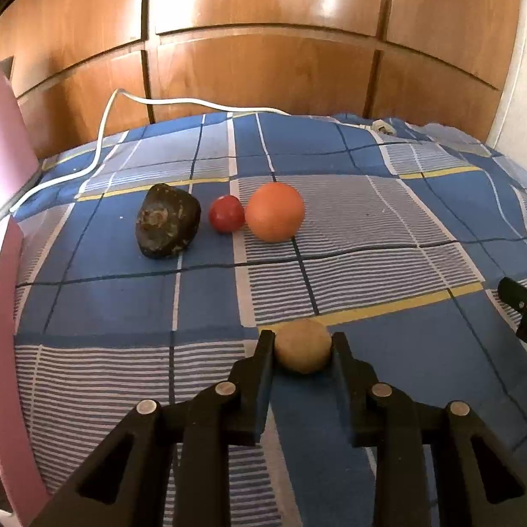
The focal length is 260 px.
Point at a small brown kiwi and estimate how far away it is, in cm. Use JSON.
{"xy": [302, 346], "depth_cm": 10.4}
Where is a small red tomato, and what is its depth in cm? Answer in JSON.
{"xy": [227, 214], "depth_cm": 15.9}
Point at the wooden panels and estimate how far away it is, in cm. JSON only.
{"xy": [260, 60], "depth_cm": 30.9}
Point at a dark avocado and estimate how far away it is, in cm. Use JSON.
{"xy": [166, 220], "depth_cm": 14.3}
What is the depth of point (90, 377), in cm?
9.2
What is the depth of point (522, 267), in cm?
18.4
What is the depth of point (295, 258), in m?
0.164
